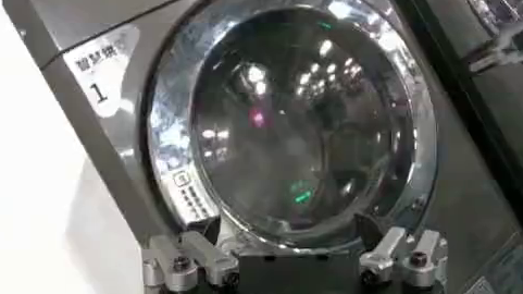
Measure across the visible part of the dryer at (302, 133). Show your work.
Physical size: about 62.1 cm
Edges: (133, 231), (425, 63)
Size in the image = sqrt((425 - 133)^2 + (231 - 63)^2) = 337 px
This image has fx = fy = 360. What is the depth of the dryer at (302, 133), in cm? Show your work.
Depth = focal length * physical size / size in the image = 360 * 62.1 / 337 = 66.3 cm
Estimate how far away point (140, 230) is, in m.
0.567
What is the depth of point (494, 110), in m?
0.797
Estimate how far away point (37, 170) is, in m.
1.129
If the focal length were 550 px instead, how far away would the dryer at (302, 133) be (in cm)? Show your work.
Depth = focal length * physical size / size in the image = 550 * 62.1 / 337 = 101.4 cm
